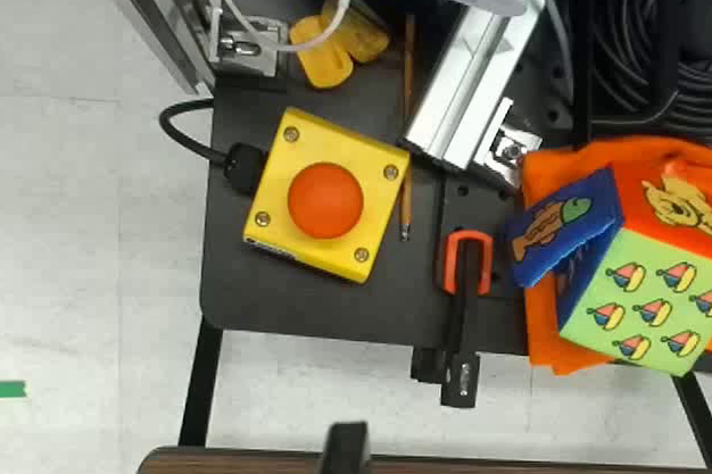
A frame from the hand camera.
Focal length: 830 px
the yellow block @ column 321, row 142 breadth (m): 0.066
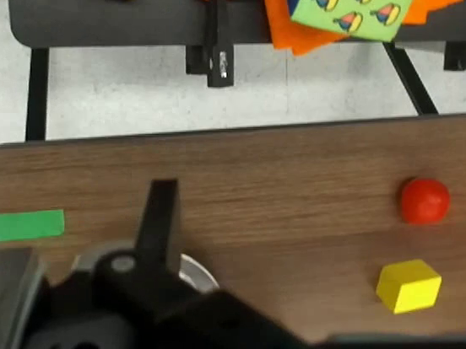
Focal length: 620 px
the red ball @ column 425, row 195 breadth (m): 0.043
